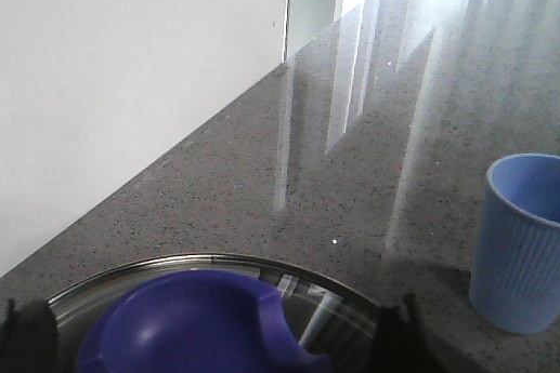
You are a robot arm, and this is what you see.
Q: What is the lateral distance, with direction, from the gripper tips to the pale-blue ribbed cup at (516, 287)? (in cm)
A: 19.7 cm to the right
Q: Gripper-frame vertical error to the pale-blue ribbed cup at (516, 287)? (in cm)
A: 11.0 cm down
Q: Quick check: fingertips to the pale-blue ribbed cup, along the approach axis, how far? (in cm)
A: 20.5 cm
